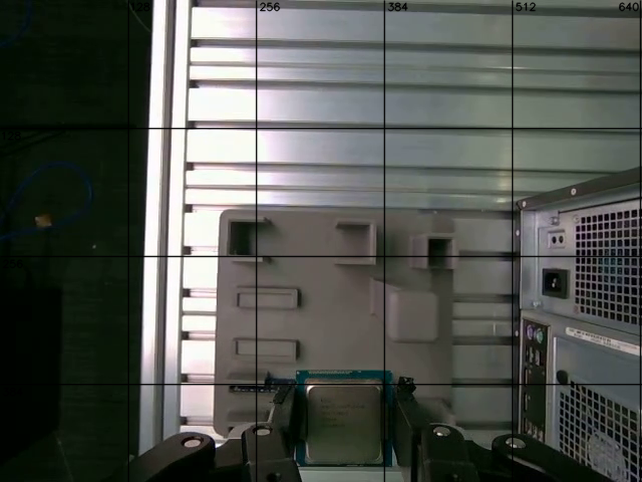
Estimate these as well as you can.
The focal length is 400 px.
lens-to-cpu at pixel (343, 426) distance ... 14.9 centimeters
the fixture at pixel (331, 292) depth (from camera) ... 36.8 centimeters
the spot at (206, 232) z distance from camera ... 37.8 centimeters
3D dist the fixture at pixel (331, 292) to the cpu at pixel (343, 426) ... 22.0 centimeters
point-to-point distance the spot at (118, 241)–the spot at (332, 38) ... 106.9 centimeters
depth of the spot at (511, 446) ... 10.4 centimeters
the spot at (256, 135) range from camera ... 38.0 centimeters
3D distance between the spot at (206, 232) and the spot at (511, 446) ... 32.3 centimeters
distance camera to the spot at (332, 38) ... 38.2 centimeters
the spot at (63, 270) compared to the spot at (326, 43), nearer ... the spot at (326, 43)
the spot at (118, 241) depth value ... 122.1 centimeters
